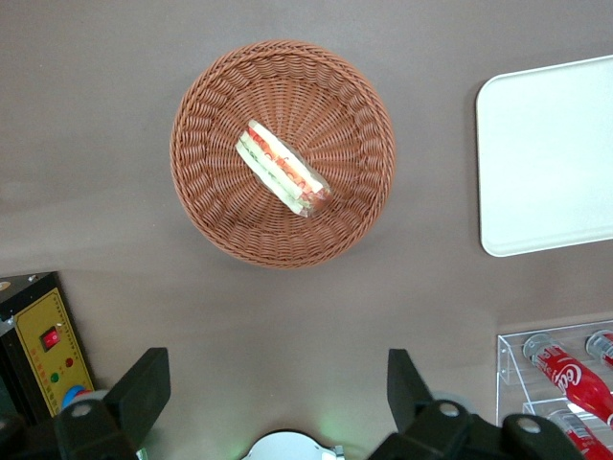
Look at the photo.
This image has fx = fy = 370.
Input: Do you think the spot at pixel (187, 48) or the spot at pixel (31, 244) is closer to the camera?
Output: spot at pixel (187, 48)
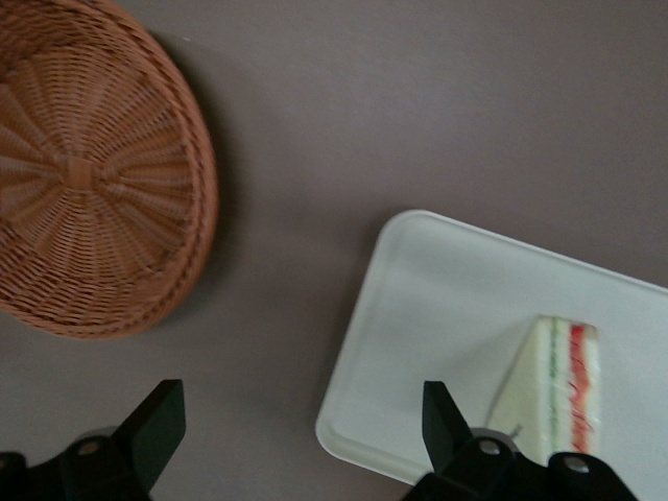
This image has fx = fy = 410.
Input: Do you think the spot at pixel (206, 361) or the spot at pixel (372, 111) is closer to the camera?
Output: spot at pixel (372, 111)
